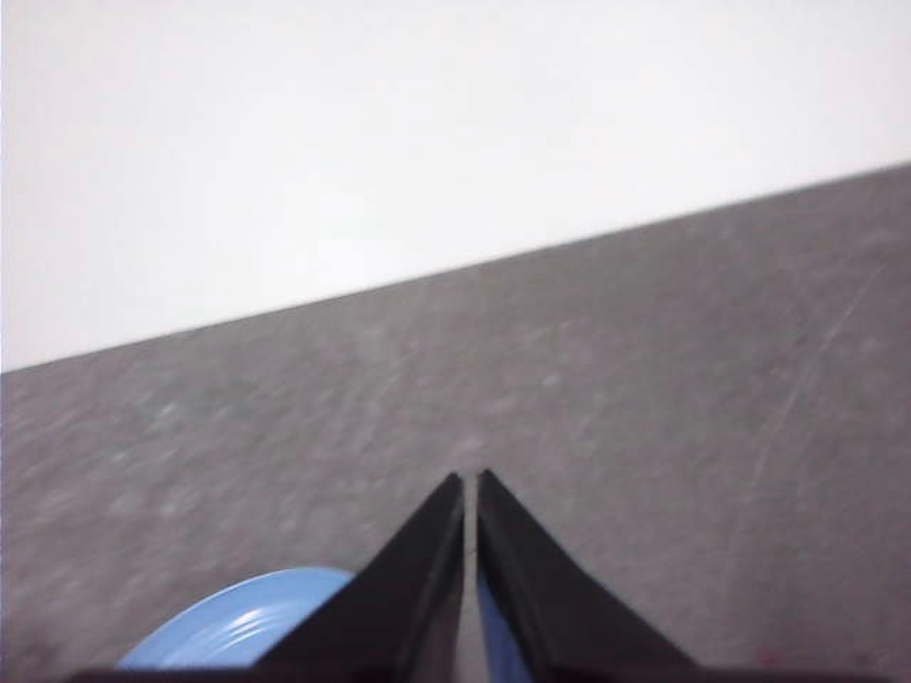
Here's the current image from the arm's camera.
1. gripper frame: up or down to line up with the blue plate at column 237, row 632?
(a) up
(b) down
b
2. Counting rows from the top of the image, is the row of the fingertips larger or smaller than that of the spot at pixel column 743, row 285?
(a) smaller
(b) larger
b
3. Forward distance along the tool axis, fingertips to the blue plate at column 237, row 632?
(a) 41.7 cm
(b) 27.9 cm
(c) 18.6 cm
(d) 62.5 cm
c
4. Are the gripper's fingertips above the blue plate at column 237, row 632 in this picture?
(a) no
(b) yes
b
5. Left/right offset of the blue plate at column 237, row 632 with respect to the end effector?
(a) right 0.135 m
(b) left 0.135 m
b
